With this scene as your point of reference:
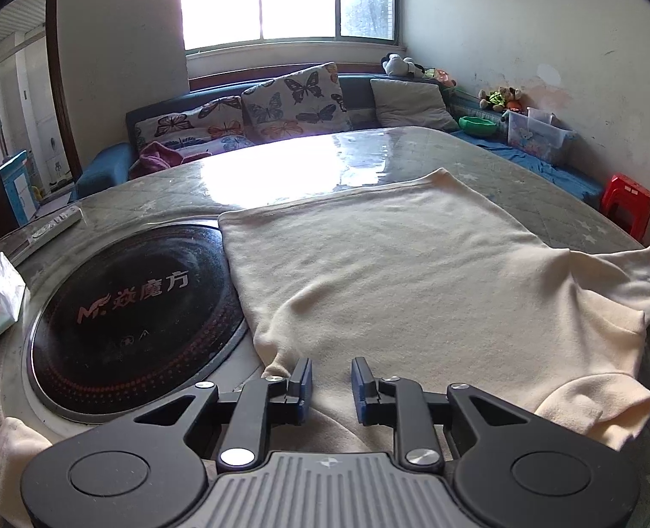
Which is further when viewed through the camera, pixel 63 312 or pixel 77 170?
pixel 77 170

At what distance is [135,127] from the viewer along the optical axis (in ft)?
4.604

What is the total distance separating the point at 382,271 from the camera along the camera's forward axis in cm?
23.9

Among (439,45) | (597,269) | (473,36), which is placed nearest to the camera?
(597,269)

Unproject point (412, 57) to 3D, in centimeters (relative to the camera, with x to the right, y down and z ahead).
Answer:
(83.4, -205.5, 256.5)

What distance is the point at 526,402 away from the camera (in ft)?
0.460

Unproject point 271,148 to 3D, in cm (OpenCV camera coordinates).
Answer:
(-9.3, -20.3, 52.7)

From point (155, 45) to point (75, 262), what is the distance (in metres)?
1.806

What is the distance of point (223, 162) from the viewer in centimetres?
48.2

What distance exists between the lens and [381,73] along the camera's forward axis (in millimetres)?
2319

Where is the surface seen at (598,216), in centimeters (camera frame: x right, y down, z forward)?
(41.6, -8.4, 34.7)

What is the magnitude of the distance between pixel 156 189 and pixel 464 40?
8.954 feet

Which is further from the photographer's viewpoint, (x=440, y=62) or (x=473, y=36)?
(x=440, y=62)

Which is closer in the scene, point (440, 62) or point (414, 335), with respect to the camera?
point (414, 335)

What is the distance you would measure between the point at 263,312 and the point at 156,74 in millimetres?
1945

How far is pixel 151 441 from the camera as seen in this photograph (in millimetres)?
58

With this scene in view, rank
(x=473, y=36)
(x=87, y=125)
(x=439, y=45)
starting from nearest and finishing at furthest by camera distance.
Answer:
(x=87, y=125), (x=473, y=36), (x=439, y=45)

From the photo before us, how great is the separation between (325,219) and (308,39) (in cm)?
281.8

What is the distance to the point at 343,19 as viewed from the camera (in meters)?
2.334

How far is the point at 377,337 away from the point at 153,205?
0.341 m

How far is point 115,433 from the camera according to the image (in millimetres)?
58

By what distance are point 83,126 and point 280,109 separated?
1212mm

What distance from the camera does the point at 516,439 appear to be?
5.7cm
